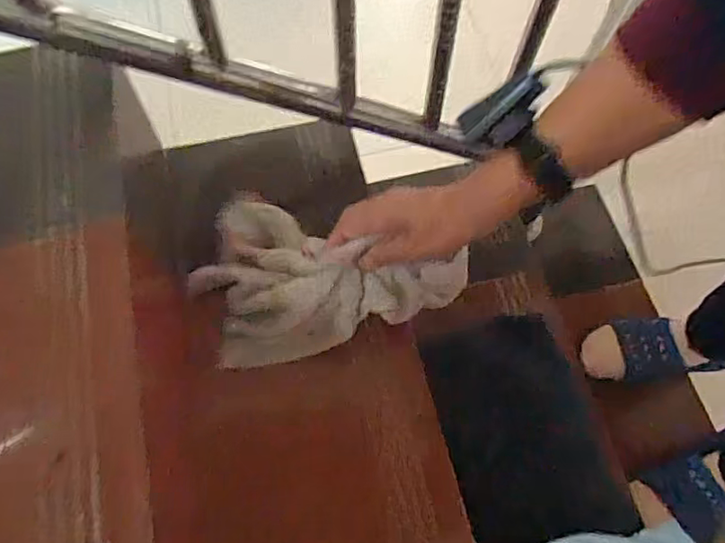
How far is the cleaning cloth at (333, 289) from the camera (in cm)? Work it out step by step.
Endpoints: (216, 223), (467, 286)
Physical span: about 24.9 cm
Span in pixels = sqrt((467 - 216)^2 + (286 - 223)^2) = 259 px
Focal length: about 560 px
Distance from the camera = focal length * physical span / span in pixels = 560 * 24.9 / 259 = 53.8 cm
